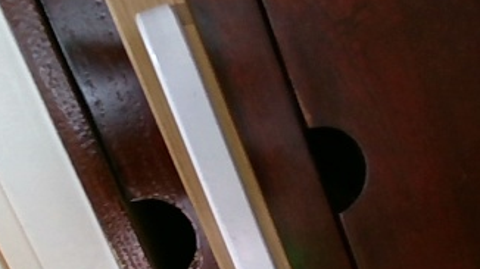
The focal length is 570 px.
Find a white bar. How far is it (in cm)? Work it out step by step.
Location: (158, 24)
Edges: (208, 202), (244, 188)
Size in pixels = sqrt((244 - 208)^2 + (202 - 188)^2) = 39 px
Actual size ≈ 1.4 cm
Depth = focal length * actual size / size in pixels = 570 * 1.4 / 39 = 20.5 cm
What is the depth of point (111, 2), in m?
0.220
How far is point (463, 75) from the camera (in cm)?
26.1
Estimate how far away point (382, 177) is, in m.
0.260
